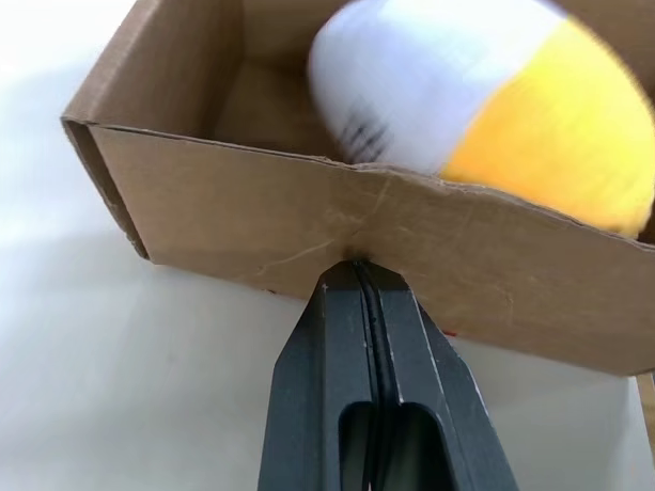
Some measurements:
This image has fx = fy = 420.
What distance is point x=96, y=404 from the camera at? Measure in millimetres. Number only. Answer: 102
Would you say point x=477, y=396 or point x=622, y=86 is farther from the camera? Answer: point x=622, y=86
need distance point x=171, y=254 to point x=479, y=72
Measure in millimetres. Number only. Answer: 88
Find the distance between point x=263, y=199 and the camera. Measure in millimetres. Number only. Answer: 82
